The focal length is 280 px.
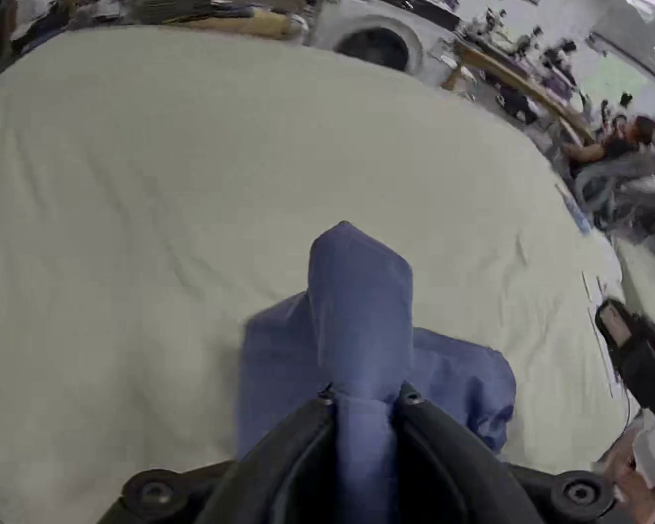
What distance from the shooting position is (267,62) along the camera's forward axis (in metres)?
0.582

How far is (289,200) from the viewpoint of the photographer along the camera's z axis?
1.143 feet

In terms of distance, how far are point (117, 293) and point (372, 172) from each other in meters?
0.383

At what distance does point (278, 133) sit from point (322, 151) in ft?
0.253

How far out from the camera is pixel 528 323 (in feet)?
1.159

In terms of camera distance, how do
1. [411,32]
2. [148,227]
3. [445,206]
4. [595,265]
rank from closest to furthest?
[148,227]
[445,206]
[595,265]
[411,32]

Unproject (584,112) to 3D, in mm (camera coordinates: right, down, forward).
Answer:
(1920, -1161, 1326)

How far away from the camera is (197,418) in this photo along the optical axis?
19.8 cm

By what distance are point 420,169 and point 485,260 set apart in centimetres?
20.3

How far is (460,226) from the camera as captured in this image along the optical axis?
1.380 feet

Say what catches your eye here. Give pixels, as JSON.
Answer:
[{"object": "shirt", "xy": [361, 316]}]

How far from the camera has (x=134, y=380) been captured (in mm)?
196

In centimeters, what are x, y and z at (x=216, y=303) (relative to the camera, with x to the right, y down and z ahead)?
(-10.5, 3.9, 25.5)

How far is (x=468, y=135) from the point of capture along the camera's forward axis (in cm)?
66.1

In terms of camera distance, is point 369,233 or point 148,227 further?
point 369,233

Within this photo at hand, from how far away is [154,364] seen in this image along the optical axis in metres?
0.209

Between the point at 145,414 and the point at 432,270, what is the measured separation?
1.171 feet

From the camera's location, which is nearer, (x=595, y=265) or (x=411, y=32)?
(x=595, y=265)
